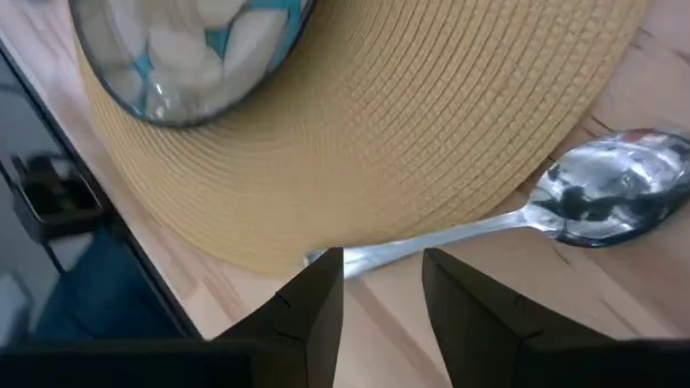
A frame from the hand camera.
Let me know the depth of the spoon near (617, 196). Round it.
Depth: 13 cm.
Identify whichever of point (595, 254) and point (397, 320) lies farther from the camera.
Point (397, 320) is farther.
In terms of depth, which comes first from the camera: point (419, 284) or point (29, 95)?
Point (419, 284), by the look of it.
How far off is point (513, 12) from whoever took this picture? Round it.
I'd estimate 14 cm.
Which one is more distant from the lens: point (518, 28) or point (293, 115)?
Point (293, 115) is further away.
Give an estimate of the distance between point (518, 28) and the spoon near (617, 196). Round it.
My estimate is 7 cm.
